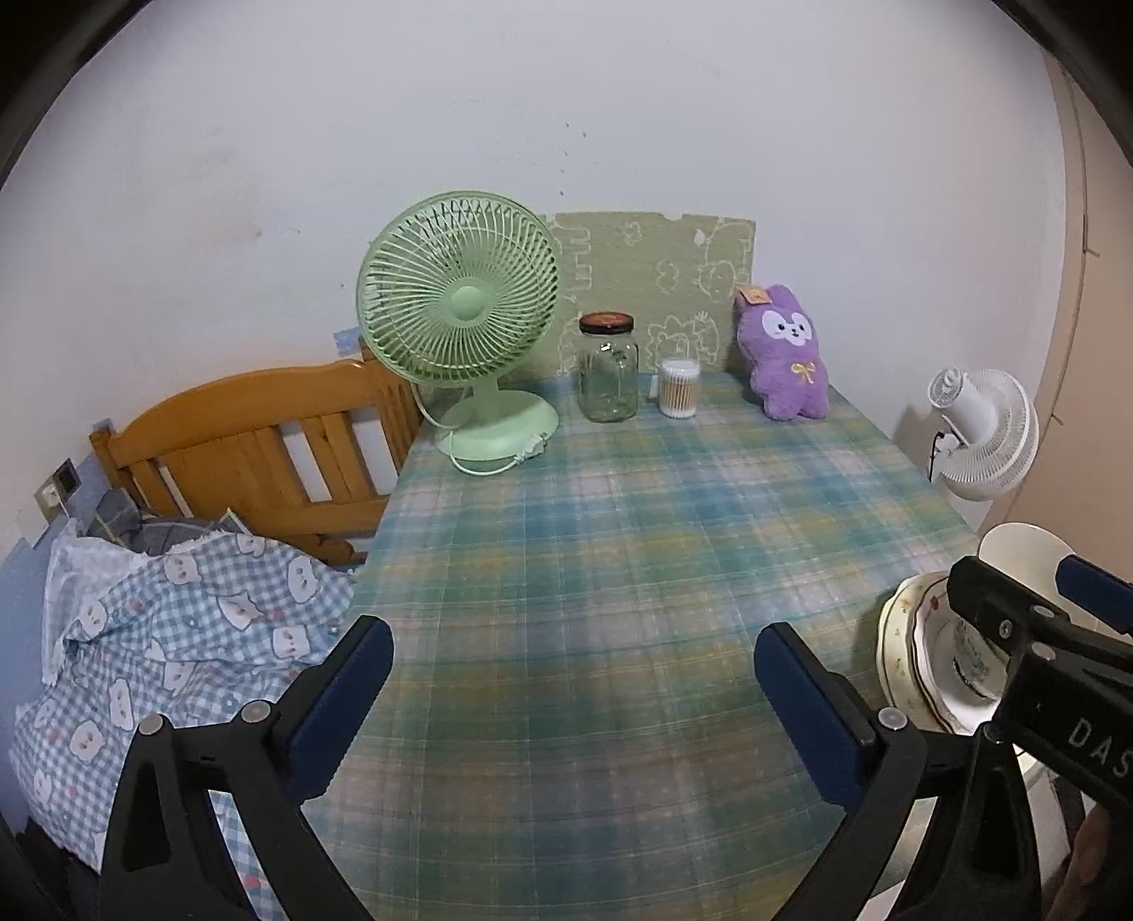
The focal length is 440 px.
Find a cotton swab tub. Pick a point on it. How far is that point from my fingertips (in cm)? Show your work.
Where the fingertips would meet: pixel (570, 607), depth ≈ 13.1 cm
Cotton swab tub: pixel (680, 387), depth ≈ 56.5 cm
Ahead = object depth − fingertip depth = 56.5 − 13.1 = 43.4 cm
Right of the fingertips ≈ 14.9 cm
Down from the fingertips ≈ -17.9 cm
Straight-line distance = √(ahead² + right² + down²) = √(43.4² + 14.9² + (-17.9)²) = 49.3 cm
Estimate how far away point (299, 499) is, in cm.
76.4
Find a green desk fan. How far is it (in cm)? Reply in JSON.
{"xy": [461, 312], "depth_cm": 37.8}
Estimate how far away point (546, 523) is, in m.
0.44
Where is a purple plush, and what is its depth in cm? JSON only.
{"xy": [783, 348], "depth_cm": 55.2}
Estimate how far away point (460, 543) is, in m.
0.42
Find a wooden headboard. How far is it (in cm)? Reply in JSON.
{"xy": [248, 447], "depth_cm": 67.1}
